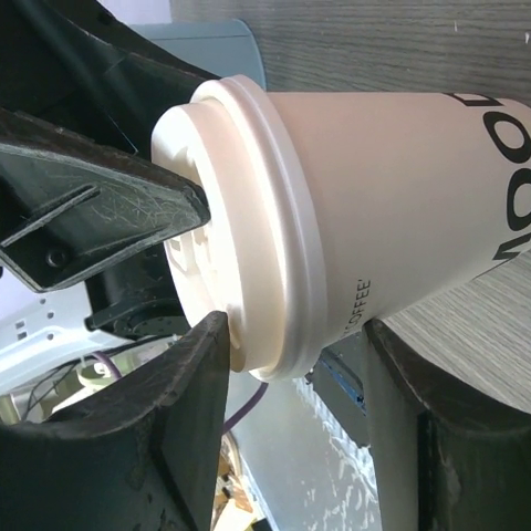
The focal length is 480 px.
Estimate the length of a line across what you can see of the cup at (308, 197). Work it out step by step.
Actual size ≈ 12.2 cm
Edges: (172, 272), (491, 98)
Apparent size = √((491 - 172)² + (272 - 98)²) = 363 px
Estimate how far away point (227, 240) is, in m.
0.109
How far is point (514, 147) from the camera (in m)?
0.146
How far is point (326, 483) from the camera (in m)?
0.442
